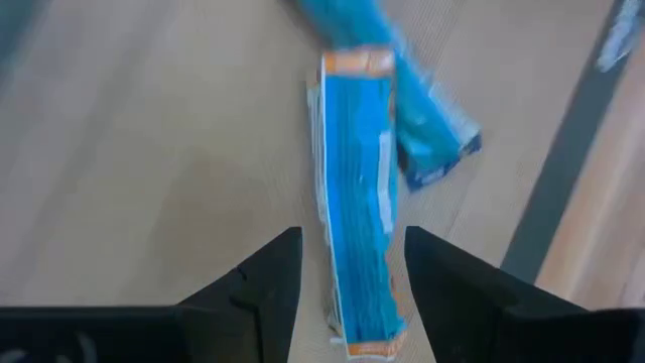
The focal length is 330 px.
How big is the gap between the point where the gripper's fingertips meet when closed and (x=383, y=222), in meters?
0.04

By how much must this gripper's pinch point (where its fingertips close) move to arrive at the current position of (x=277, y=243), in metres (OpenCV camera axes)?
(-0.023, -0.002, -0.019)

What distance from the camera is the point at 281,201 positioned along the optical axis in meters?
0.16

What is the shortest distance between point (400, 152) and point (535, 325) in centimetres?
11.7

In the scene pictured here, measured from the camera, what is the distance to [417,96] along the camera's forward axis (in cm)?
14.7

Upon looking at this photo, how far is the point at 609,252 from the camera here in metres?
0.20

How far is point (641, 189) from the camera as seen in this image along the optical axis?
0.653 ft

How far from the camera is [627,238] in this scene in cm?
19.8

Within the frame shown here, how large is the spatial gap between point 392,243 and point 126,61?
0.500 ft

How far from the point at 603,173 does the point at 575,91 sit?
52 mm

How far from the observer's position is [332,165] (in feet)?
0.46

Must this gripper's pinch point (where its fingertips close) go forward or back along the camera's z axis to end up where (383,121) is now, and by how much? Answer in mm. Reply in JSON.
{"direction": "forward", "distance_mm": 28}

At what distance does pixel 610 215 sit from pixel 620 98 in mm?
71

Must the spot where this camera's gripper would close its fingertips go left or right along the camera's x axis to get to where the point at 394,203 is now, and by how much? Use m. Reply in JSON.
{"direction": "right", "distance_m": 0.022}

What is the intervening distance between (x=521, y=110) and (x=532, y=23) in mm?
50

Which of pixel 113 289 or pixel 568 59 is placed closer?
pixel 113 289

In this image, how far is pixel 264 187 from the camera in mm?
157

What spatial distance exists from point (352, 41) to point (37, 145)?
5.62 inches

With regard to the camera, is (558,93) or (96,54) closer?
(96,54)

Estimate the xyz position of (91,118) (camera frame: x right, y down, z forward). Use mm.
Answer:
(-102, -28, 142)

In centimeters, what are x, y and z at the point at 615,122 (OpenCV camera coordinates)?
(17.6, -3.6, 19.5)

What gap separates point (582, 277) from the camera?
19.2cm

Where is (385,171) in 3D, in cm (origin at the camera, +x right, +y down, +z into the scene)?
(2.7, -0.5, 14.2)

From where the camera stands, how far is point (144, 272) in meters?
0.15
